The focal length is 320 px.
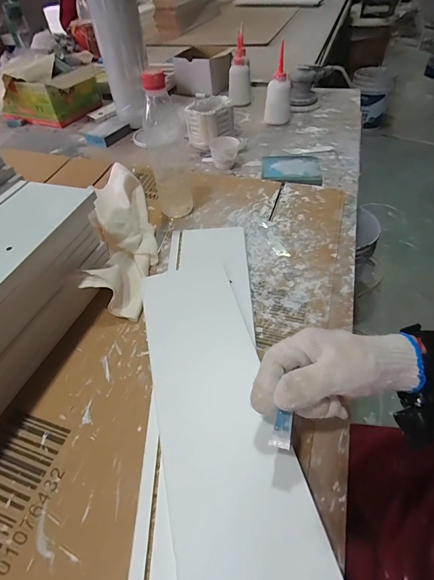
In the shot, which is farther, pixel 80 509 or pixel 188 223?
pixel 188 223

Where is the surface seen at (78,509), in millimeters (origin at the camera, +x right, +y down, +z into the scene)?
(-128, 202, 299)

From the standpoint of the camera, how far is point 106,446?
333 mm

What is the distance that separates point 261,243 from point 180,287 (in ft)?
0.535

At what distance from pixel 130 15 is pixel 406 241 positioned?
156.2 cm

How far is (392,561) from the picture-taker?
31.8 centimetres

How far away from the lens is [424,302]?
1433mm

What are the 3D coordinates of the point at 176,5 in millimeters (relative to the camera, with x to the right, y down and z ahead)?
(-188, -1315, 1497)

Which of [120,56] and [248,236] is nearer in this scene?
[248,236]

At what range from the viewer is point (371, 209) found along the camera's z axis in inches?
74.91

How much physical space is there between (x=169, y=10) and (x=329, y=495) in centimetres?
192.1

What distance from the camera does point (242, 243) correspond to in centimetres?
52.1

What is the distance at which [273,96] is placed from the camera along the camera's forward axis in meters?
0.791

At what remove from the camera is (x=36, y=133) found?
2.996ft

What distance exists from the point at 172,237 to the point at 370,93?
2511mm

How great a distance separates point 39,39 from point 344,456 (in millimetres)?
1628

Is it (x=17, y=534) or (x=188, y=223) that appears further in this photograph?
(x=188, y=223)

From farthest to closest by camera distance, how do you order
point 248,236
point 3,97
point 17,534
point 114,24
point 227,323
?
point 3,97, point 114,24, point 248,236, point 227,323, point 17,534

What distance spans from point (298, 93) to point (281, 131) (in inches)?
5.56

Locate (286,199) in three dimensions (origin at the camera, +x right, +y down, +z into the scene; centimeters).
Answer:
(12.9, -16.6, 59.8)

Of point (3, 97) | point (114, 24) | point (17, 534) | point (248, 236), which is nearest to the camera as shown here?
point (17, 534)

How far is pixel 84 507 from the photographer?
0.983 ft

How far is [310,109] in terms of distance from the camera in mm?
886
